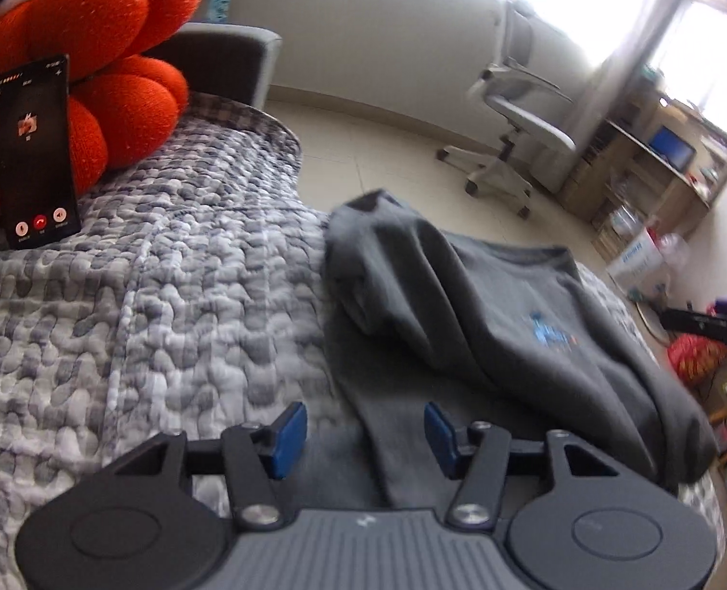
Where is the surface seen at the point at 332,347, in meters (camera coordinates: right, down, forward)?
(-0.018, 0.031, 0.213)

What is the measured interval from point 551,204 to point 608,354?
7.046 feet

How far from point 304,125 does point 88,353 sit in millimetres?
1668

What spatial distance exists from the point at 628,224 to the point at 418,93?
1411mm

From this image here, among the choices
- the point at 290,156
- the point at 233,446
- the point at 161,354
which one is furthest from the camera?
the point at 290,156

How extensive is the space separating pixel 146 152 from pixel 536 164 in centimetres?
240.9

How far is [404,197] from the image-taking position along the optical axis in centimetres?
135.1

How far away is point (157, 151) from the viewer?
36.1cm

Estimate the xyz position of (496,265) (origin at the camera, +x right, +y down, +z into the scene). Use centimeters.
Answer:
(12.7, -3.0, 32.9)

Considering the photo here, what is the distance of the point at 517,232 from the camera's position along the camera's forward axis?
1.489 metres

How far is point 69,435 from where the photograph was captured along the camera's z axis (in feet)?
0.452

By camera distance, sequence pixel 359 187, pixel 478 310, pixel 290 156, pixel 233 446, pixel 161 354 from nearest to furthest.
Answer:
pixel 233 446 → pixel 161 354 → pixel 478 310 → pixel 290 156 → pixel 359 187

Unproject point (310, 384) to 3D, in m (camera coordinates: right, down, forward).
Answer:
(-0.030, 0.050, 0.196)

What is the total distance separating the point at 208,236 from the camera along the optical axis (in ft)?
0.846

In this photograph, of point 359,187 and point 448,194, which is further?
point 448,194

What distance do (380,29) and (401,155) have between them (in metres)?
0.780

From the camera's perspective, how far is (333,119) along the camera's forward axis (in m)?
1.772

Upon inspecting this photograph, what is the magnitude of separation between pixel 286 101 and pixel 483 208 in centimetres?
122.7

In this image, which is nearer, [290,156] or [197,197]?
[197,197]

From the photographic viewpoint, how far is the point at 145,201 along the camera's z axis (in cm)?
28.8

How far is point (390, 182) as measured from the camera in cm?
140.6

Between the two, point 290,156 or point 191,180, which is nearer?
point 191,180

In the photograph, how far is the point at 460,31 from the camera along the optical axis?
5.211 feet
